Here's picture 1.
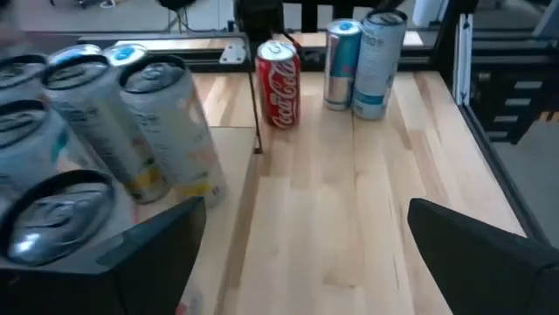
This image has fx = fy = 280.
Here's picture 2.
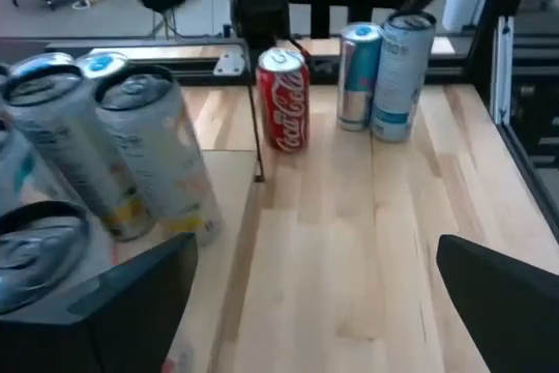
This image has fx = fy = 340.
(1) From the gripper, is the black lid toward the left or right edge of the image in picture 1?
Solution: left
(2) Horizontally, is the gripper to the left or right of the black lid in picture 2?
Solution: right
